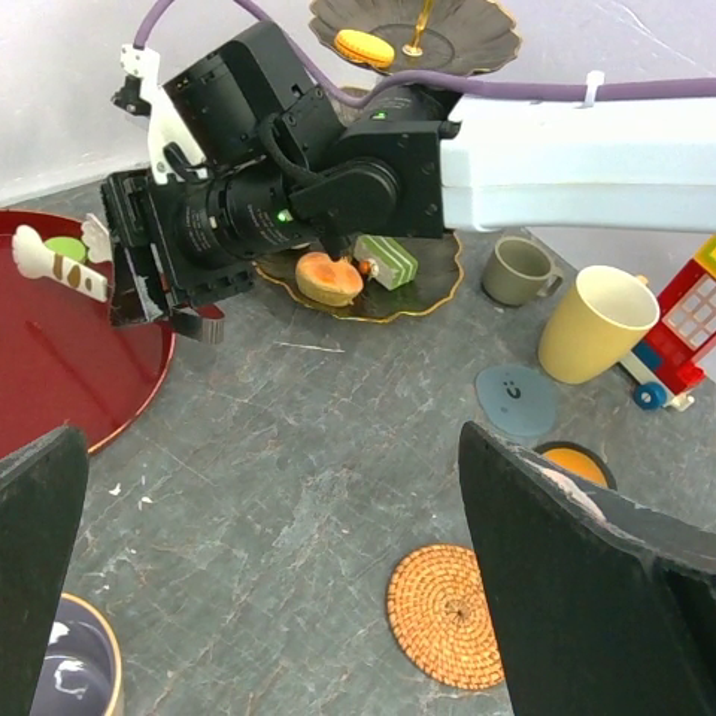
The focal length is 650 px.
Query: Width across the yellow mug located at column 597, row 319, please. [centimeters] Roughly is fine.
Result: 8cm or so.
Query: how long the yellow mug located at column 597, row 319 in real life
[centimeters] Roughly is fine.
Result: Best guess, 12cm.
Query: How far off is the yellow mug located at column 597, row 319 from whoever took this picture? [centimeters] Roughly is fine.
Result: 58cm, roughly.
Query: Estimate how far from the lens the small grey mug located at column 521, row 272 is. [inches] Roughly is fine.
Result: It's about 28in away.
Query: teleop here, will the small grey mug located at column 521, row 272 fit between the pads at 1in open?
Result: no
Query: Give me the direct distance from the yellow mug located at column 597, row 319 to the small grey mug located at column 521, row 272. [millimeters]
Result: About 154mm, straight-line.
